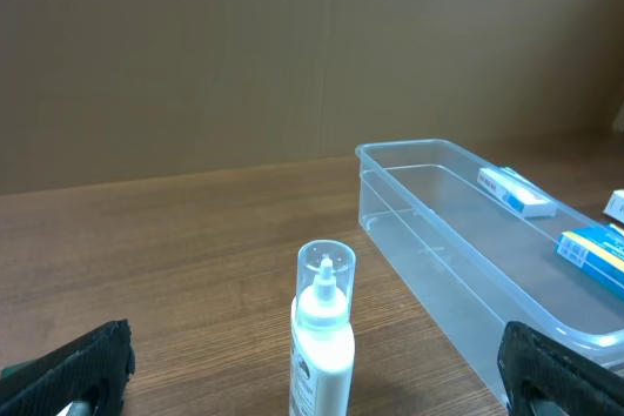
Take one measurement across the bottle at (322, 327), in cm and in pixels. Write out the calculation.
True span ≈ 3.1 cm
Endpoints: (291, 327), (351, 328)
Span in the image = √((351 − 291)² + (328 − 327)²) = 60 px
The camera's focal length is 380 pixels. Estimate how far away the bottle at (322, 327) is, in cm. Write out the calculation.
Distance = focal length × true span / span in the image = 380 × 3.1 / 60 = 19.6 cm
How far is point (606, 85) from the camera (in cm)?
82.7
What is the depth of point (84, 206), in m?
0.50
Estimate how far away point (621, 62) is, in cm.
80.7
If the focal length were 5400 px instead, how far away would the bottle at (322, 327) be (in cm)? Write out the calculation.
Distance = focal length × true span / span in the image = 5400 × 3.1 / 60 = 279.0 cm
